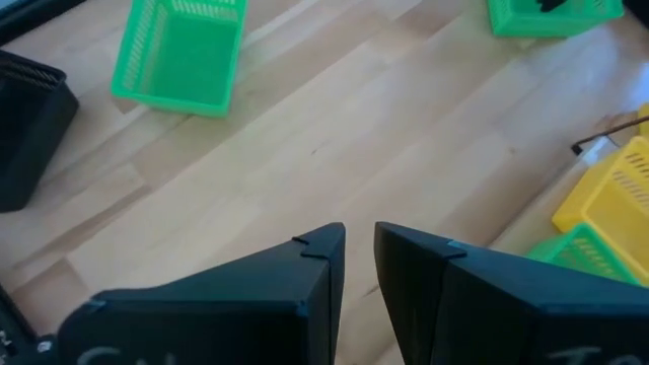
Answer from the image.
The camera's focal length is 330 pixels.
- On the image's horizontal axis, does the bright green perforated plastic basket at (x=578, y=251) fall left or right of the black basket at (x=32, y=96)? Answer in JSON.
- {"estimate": "right"}
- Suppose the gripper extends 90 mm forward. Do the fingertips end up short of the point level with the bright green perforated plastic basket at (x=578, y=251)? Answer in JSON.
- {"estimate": true}
